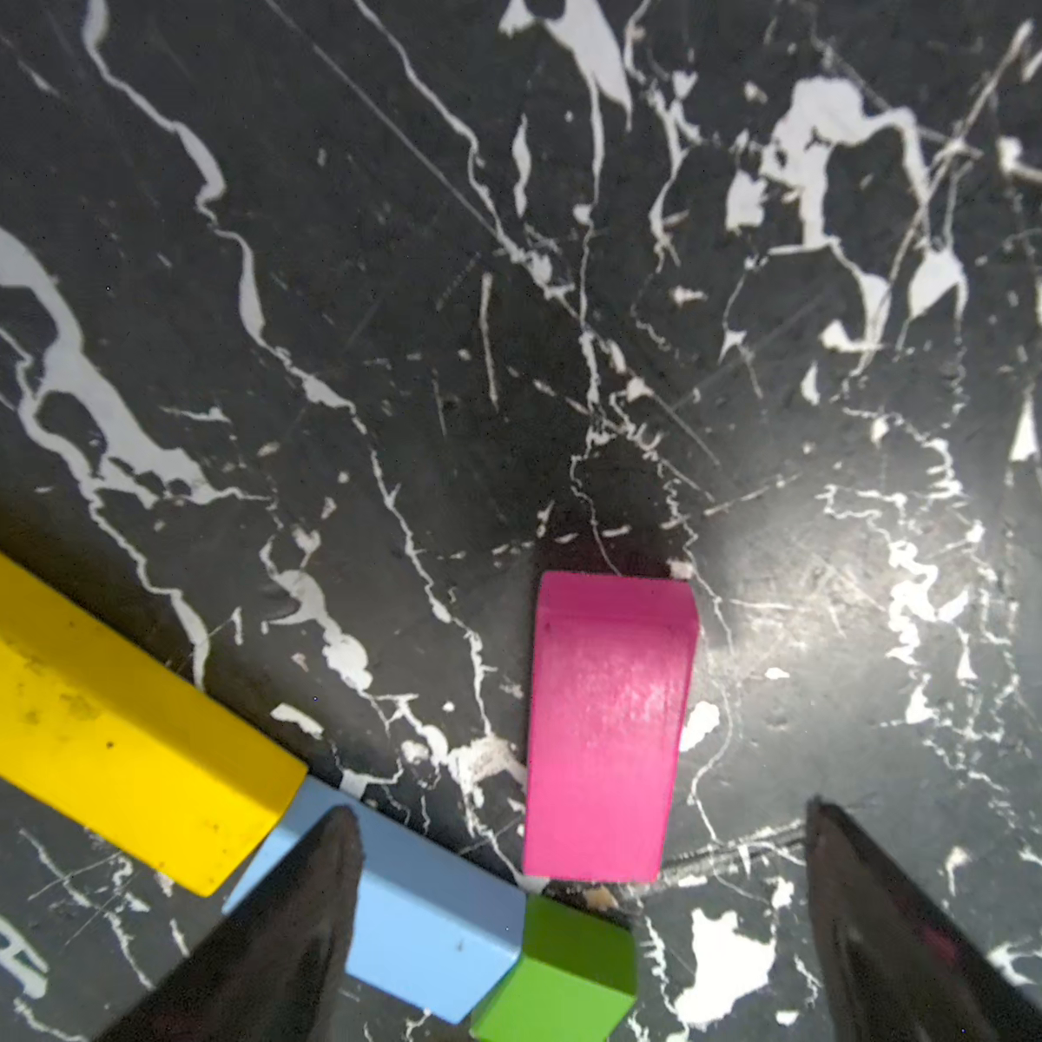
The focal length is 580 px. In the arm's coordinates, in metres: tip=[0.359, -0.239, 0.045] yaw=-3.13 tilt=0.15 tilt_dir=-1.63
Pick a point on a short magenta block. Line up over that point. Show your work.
Short magenta block: at (608, 722)
Where the gripper would land: (588, 777)
Gap right in the picture ≈ 0.003 m
Gap up in the picture ≈ 0.012 m
Picture right, in the arm's axes = (cos(yaw), sin(yaw)) = (cos(-3.13), sin(-3.13)) = (-1.000, -0.012)
Picture up, in the arm's axes = (-sin(yaw), cos(yaw)) = (0.012, -1.000)
Move = gap right × picture right + gap up × picture up = 0.003 × (-1.000, -0.012) + 0.012 × (0.012, -1.000) = (-0.003, -0.012) m
Target = tip + move = (0.359, -0.239) + (-0.003, -0.012) = (0.356, -0.251) m
Length of the move = √((-0.003)² + (-0.012)²) = 0.012 m
Lined up before moving (within 0.02 m)? 0.012 < 0.02, so yes
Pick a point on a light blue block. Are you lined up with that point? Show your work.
Light blue block: at (430, 931)
Where the gripper would land: (588, 777)
Gap right in the picture ≈ -0.035 m
Gap up in the picture ≈ -0.044 m
Picture right, in the arm's axes = (cos(yaw), sin(yaw)) = (cos(-3.13), sin(-3.13)) = (-1.000, -0.012)
Picture up, in the arm's axes = (-sin(yaw), cos(yaw)) = (0.012, -1.000)
Move = gap right × picture right + gap up × picture up = -0.035 × (-1.000, -0.012) + (-0.044) × (0.012, -1.000) = (0.034, 0.044) m
Target = tip + move = (0.359, -0.239) + (0.034, 0.044) = (0.393, -0.195) m
Length of the move = √(0.034² + 0.044²) = 0.056 m
Lined up (within 0.02 m)? 0.056 ≥ 0.02, so no
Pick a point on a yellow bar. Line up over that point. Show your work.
Yellow bar: at (35, 688)
Where the gripper would land: (588, 777)
Gap right in the picture ≈ -0.102 m
Gap up in the picture ≈ 0.015 m
Picture right, in the arm's axes = (cos(yaw), sin(yaw)) = (cos(-3.13), sin(-3.13)) = (-1.000, -0.012)
Picture up, in the arm's axes = (-sin(yaw), cos(yaw)) = (0.012, -1.000)
Move = gap right × picture right + gap up × picture up = -0.102 × (-1.000, -0.012) + 0.015 × (0.012, -1.000) = (0.102, -0.014) m
Target = tip + move = (0.359, -0.239) + (0.102, -0.014) = (0.461, -0.253) m
Length of the move = √(0.102² + (-0.014)²) = 0.103 m
Lined up before moving (within 0.02 m)? 0.103 ≥ 0.02, so no
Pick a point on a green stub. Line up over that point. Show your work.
Green stub: at (564, 974)
Where the gripper would land: (588, 777)
Gap right in the picture ≈ -0.006 m
Gap up in the picture ≈ -0.057 m
Picture right, in the arm's axes = (cos(yaw), sin(yaw)) = (cos(-3.13), sin(-3.13)) = (-1.000, -0.012)
Picture up, in the arm's axes = (-sin(yaw), cos(yaw)) = (0.012, -1.000)
Move = gap right × picture right + gap up × picture up = -0.006 × (-1.000, -0.012) + (-0.057) × (0.012, -1.000) = (0.005, 0.057) m
Target = tip + move = (0.359, -0.239) + (0.005, 0.057) = (0.364, -0.182) m
Length of the move = √(0.005² + 0.057²) = 0.057 m
Lined up before moving (within 0.02 m)? 0.057 ≥ 0.02, so no
